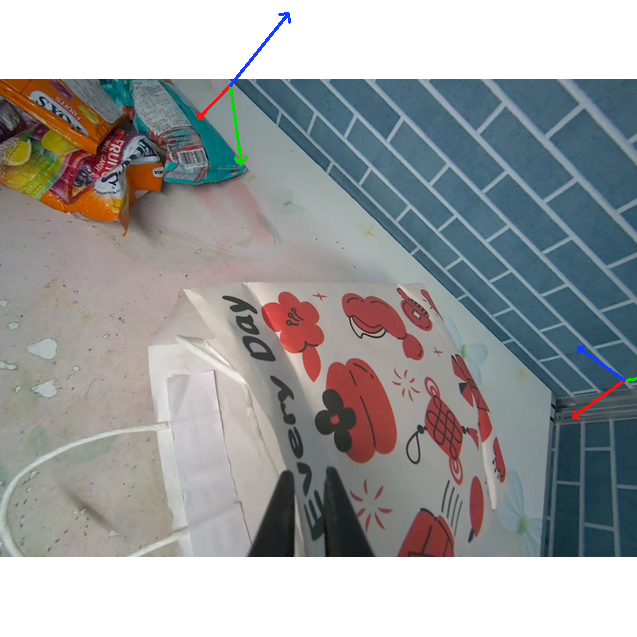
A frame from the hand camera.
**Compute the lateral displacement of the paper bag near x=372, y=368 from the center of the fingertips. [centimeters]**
4.7 to the right

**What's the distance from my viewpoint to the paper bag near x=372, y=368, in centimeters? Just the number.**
18.1

